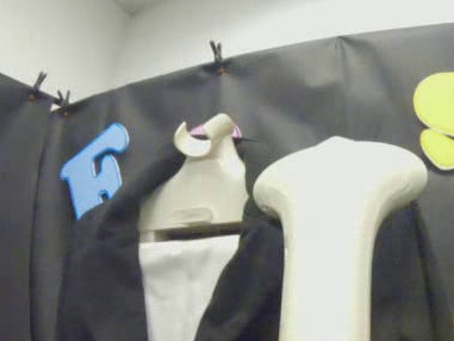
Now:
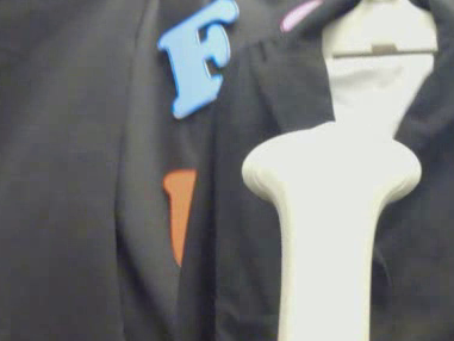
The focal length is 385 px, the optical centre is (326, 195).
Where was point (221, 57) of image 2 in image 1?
[112, 191]
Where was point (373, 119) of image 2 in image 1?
[172, 313]
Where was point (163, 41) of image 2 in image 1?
[65, 169]
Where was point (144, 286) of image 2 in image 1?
out of view
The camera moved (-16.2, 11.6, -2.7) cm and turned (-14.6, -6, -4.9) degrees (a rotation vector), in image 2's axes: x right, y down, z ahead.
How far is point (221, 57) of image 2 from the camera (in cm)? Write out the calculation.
Match in image 1: (112, 191)
Lens distortion: too large to triangulate
Estimated depth ≈ 90.0 cm
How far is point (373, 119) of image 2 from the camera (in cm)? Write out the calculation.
Match in image 1: (172, 313)
Lens distortion: too large to triangulate
Estimated depth ≈ 38.3 cm
